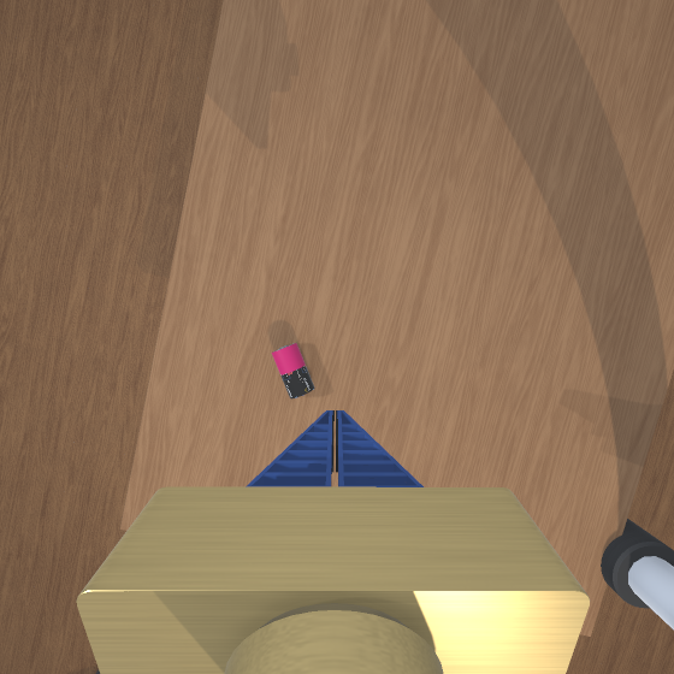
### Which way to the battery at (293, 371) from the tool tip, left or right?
left

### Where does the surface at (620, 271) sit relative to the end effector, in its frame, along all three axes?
35.8 centimeters right, then 6.3 centimeters up, then 23.9 centimeters forward

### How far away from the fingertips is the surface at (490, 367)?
approximately 29.7 centimeters

